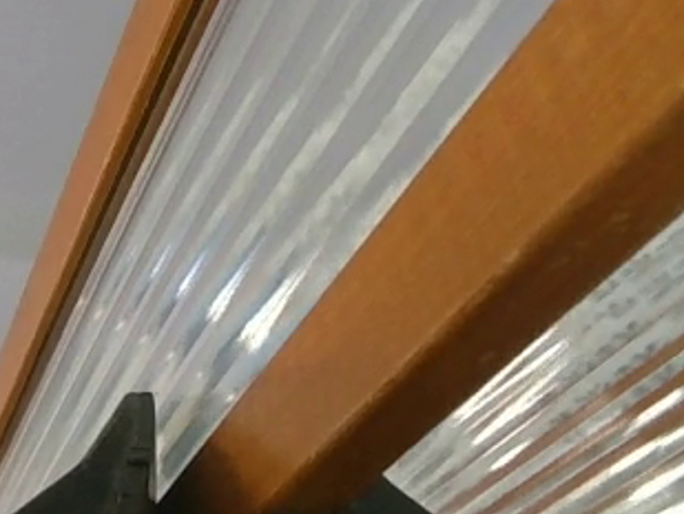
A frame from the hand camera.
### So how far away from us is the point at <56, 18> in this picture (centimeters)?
45.6 centimeters

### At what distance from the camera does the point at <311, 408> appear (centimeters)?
8.9 centimeters

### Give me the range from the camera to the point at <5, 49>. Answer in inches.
18.8 inches

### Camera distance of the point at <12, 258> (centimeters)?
96.9 centimeters

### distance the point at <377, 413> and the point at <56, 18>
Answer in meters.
0.428 meters

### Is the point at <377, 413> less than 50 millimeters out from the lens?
nope

